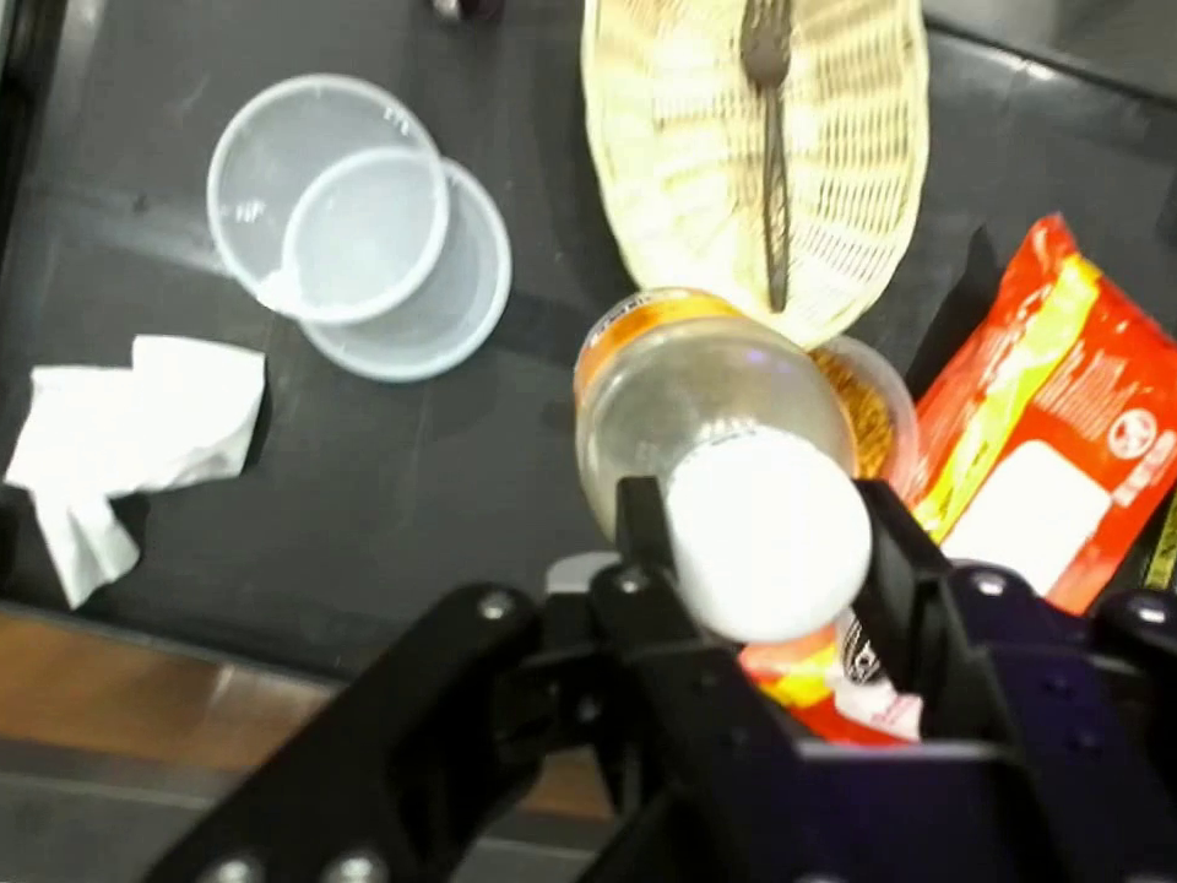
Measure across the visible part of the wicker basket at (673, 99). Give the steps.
True size ≈ 15.7 cm
Edge pixels: (597, 174), (923, 174)
Size in pixels = 923 - 597 = 326 px
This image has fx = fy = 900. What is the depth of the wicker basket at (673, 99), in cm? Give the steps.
Distance = focal length * true size / size in pixels = 900 * 15.7 / 326 = 43.3 cm
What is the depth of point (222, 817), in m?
0.083
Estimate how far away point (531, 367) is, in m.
0.491
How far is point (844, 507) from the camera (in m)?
0.152
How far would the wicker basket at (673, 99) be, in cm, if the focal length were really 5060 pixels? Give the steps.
Distance = focal length * true size / size in pixels = 5060 * 15.7 / 326 = 243.7 cm
